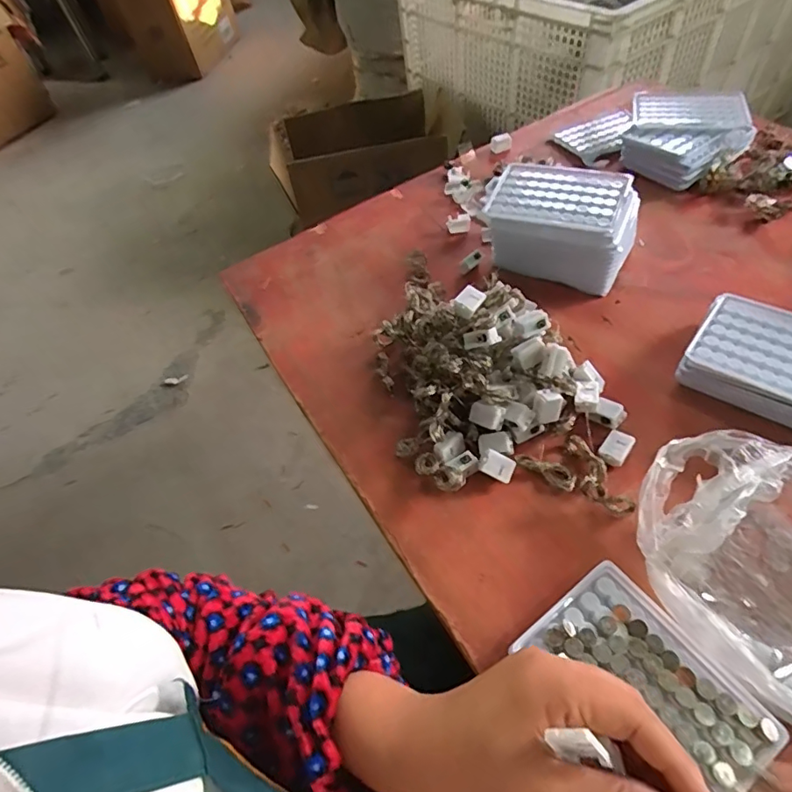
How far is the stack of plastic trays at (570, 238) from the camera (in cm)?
54.7
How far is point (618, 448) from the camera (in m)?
0.413
